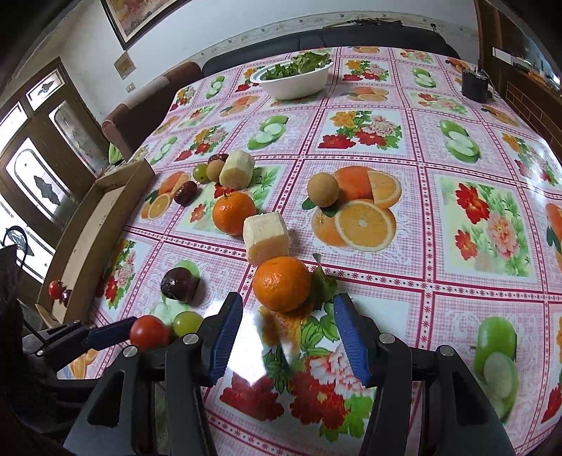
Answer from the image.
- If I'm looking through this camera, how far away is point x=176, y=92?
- ~122.0 cm.
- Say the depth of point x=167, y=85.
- ~112.5 cm.
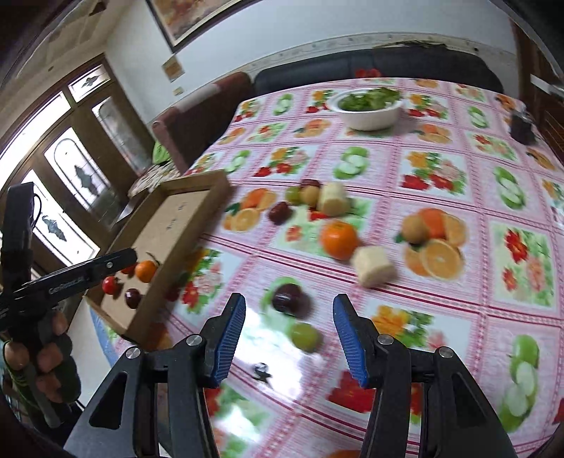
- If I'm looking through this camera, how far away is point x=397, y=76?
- ~90.0 cm.
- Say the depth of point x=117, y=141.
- ~217.8 cm.
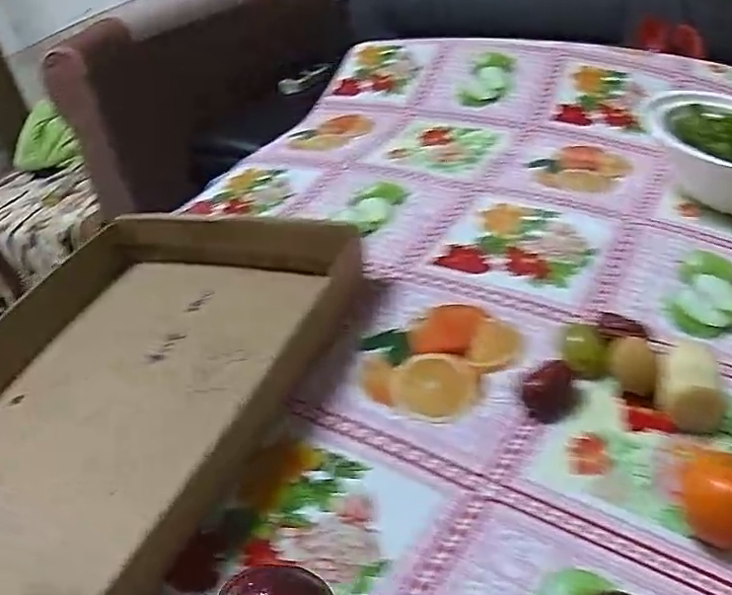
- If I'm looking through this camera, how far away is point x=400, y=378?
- ~30.2 cm.
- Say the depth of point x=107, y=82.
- ~128.2 cm.
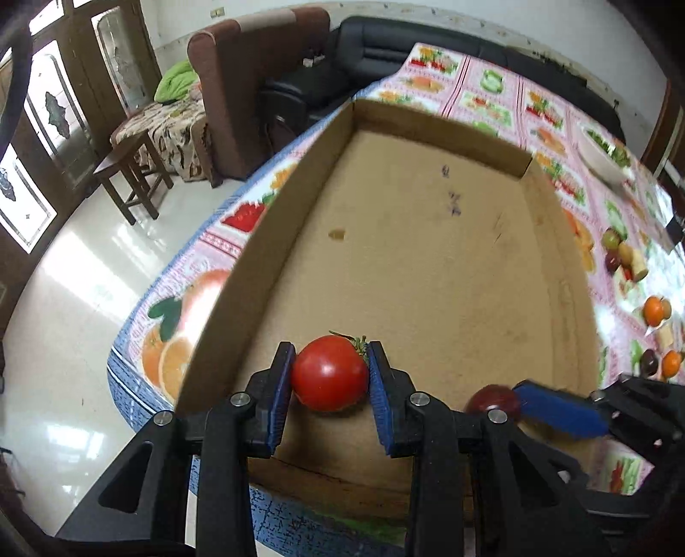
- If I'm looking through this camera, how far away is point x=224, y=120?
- ~103.6 cm.
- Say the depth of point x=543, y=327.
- ~13.5 cm.
